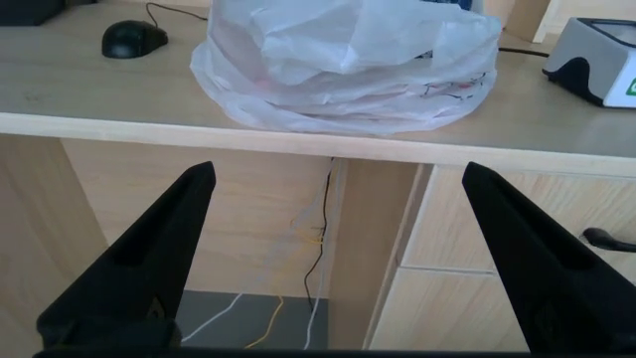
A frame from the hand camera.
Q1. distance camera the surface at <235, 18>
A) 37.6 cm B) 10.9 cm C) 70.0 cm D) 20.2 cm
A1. D) 20.2 cm

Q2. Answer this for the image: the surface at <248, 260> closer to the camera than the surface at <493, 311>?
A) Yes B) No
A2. B) No

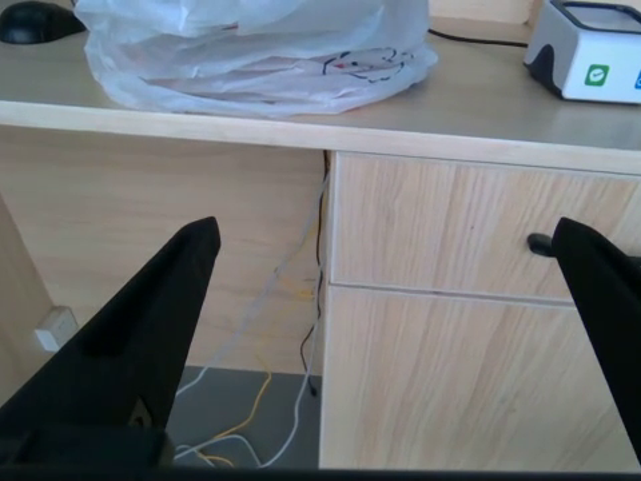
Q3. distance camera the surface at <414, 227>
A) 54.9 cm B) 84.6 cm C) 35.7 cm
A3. C) 35.7 cm

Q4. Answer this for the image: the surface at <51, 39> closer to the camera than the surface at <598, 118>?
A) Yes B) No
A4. B) No

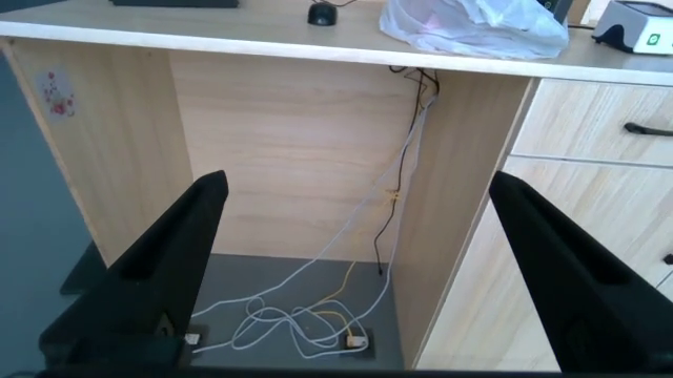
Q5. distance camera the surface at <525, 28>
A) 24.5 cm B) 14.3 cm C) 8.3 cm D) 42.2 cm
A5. D) 42.2 cm

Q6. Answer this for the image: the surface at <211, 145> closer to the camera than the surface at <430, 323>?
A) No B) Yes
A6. A) No

